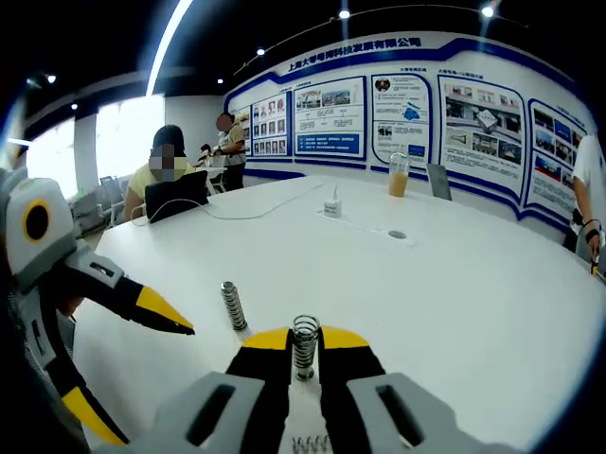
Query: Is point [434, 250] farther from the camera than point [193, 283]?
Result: Yes
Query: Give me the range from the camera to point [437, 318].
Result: I'd estimate 18.3 cm.
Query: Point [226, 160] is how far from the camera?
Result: Its depth is about 219.7 cm.
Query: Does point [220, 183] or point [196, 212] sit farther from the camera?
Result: It would be point [220, 183].
